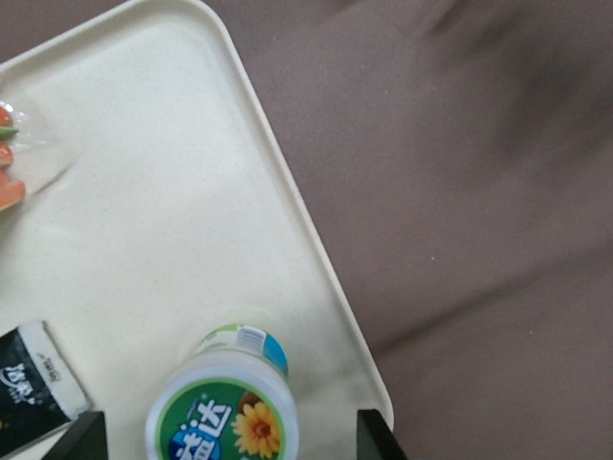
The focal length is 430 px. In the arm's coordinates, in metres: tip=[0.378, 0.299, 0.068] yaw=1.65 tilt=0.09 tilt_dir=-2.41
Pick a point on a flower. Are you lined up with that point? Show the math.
Flower: at (259, 430)
Spot straight below the gripper: (235, 414)
Error right in the picture ≈ 0.009 m
Error up in the picture ≈ -0.002 m
Picture right, in the arm's axes = (cos(yaw), sin(yaw)) = (cos(1.65), sin(1.65)) = (-0.079, 0.997)
Picture up, in the arm's axes = (-sin(yaw), cos(yaw)) = (-0.997, -0.079)
Move = error right × picture right + error up × picture up = 0.009 × (-0.079, 0.997) + (-0.002) × (-0.997, -0.079) = (0.001, 0.009) m
Target = tip + move = (0.378, 0.299) + (0.001, 0.009) = (0.379, 0.308) m
Distance to move = √(0.001² + 0.009²) = 0.009 m
Lined up (within 0.02 m)? 0.009 < 0.02, so yes
